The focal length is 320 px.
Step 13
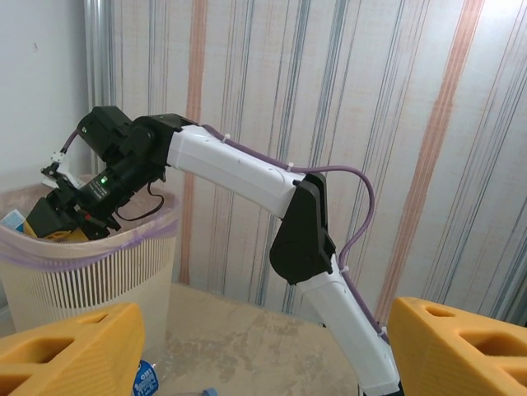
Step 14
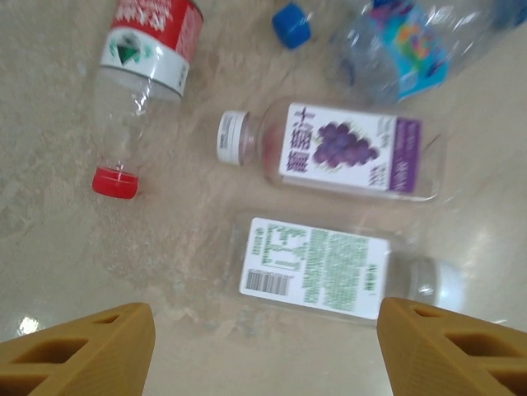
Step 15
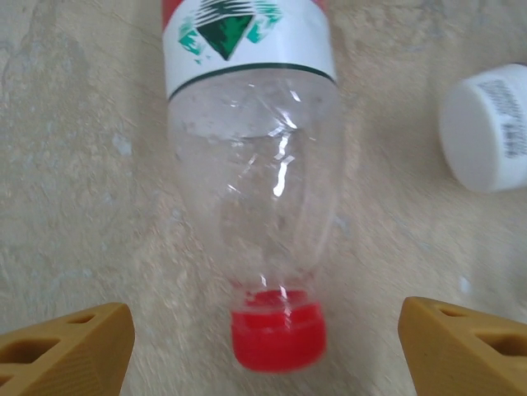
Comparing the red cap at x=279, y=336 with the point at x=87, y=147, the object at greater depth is the point at x=87, y=147.
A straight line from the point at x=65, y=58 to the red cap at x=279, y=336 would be 0.203 meters long.
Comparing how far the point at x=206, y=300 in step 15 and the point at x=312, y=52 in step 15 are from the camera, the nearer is the point at x=312, y=52 in step 15.
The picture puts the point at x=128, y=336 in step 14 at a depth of 0.079 meters.
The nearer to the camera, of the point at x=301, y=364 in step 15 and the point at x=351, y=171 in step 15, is the point at x=301, y=364 in step 15.
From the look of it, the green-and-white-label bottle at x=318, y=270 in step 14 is 0.214 meters from the camera.
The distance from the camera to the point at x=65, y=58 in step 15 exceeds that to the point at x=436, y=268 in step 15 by 0.070 meters.
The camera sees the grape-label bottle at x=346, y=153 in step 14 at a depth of 0.222 meters.
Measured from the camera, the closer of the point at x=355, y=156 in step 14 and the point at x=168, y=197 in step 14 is the point at x=355, y=156 in step 14.
